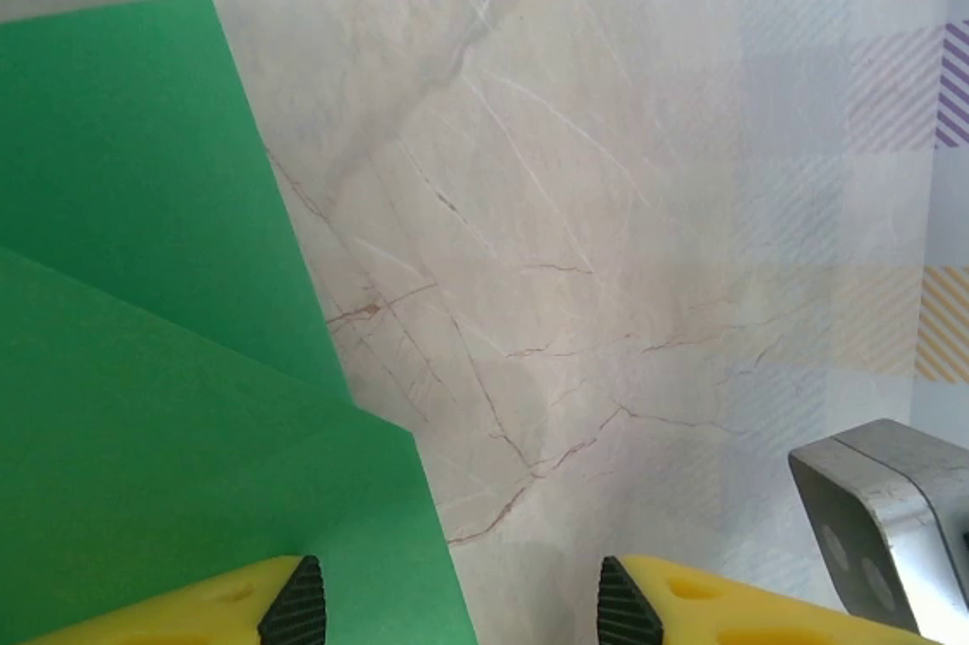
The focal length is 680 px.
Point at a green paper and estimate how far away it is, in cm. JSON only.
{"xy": [86, 140], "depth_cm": 6.9}
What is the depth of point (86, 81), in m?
0.07
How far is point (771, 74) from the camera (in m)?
0.21
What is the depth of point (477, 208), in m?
0.12
